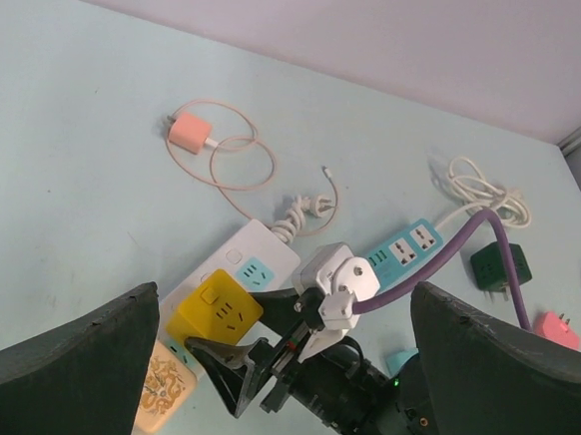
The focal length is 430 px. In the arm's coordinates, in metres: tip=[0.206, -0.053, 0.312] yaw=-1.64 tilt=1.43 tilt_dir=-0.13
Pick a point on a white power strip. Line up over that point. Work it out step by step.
White power strip: pixel (255, 249)
Spot straight below the gripper: (169, 424)
Gap right in the picture ≈ 0.067 m
Gap up in the picture ≈ 0.185 m
Picture right, in the arm's axes = (cos(yaw), sin(yaw)) = (cos(-1.64), sin(-1.64)) = (-0.069, -0.998)
Picture up, in the arm's axes = (-sin(yaw), cos(yaw)) = (0.998, -0.069)
Move = gap right · picture right + gap up · picture up = 0.067 · (-0.069, -0.998) + 0.185 · (0.998, -0.069) = (0.180, -0.080) m
Goal = tip + move = (0.206, -0.053) + (0.180, -0.080) = (0.386, -0.133) m
Length of the move = √(0.180² + (-0.080)²) = 0.197 m
Lined up to begin with (within 0.02 m)? 0.197 ≥ 0.02, so no
